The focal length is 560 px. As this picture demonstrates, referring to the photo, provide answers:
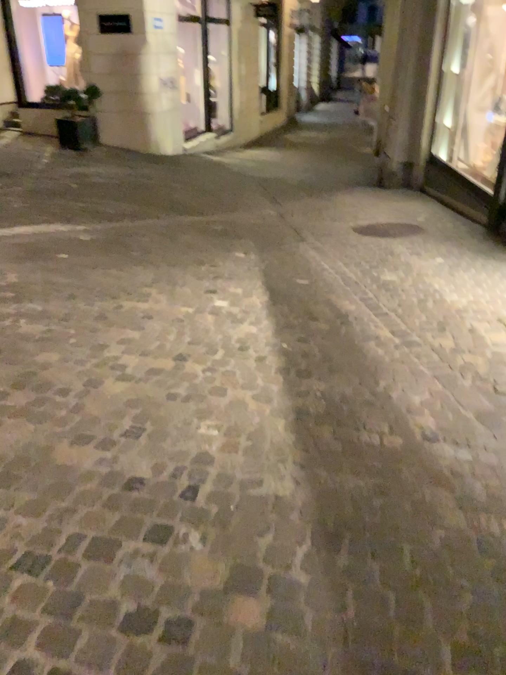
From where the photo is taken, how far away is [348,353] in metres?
3.09

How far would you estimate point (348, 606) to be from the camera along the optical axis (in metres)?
1.48

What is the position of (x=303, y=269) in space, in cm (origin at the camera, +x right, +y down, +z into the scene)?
(42, -50, 456)

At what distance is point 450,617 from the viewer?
1462 mm

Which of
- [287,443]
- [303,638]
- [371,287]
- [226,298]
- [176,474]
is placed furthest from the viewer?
[371,287]

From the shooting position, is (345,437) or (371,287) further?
(371,287)

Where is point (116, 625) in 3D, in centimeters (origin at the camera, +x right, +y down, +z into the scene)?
(-34, 74, 141)

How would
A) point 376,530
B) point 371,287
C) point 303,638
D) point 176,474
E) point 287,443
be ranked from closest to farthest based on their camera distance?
1. point 303,638
2. point 376,530
3. point 176,474
4. point 287,443
5. point 371,287

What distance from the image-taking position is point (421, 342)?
10.6ft

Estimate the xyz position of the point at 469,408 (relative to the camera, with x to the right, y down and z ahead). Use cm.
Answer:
(99, 36, 255)

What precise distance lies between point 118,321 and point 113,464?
4.87ft

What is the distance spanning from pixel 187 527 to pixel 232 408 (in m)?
0.78

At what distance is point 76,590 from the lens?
1.51m

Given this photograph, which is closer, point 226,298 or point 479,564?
point 479,564

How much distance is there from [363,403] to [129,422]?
1049 millimetres

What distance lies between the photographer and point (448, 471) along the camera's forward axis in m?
2.07

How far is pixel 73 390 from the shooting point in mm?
2586

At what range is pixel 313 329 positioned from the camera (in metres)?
3.41

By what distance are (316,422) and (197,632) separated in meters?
1.14

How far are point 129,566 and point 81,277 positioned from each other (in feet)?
9.92

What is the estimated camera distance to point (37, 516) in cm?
179

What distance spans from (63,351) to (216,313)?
3.30 feet
